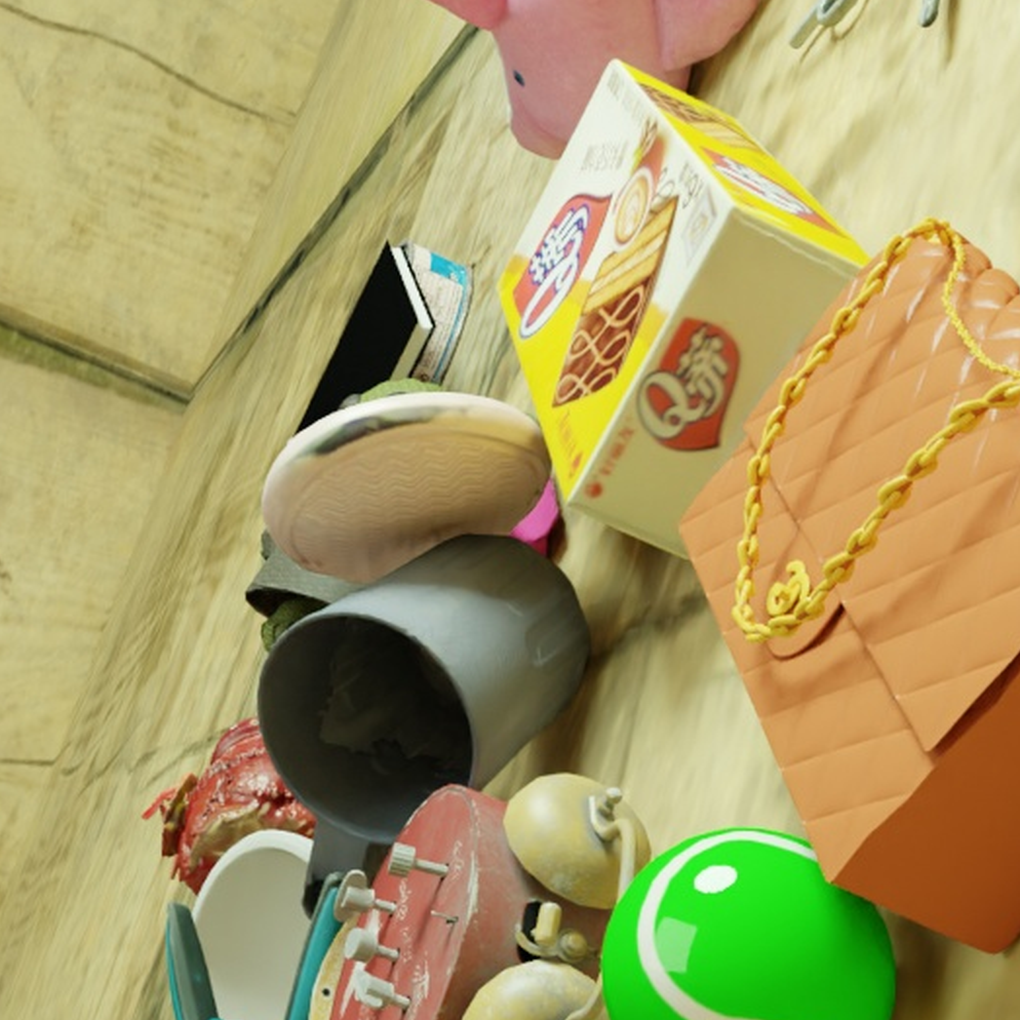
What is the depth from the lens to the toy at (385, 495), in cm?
86.8
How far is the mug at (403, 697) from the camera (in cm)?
64.1
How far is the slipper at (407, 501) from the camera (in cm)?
69.6
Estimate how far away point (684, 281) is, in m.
0.617
